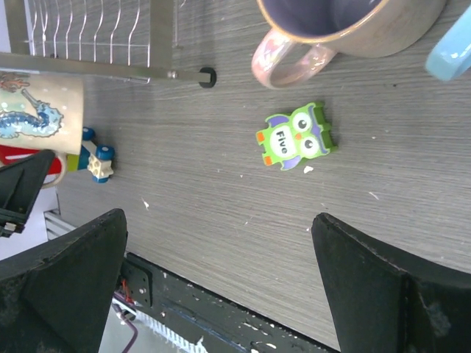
Which side of the gripper, from the camera's view, would a correct description put the purple-lined mug seen at column 368, row 29 on, right or left?
=> right
If the next step is backing off from the purple-lined mug seen at column 368, row 29, which way, right or left in the camera image, should the gripper head?
=> left
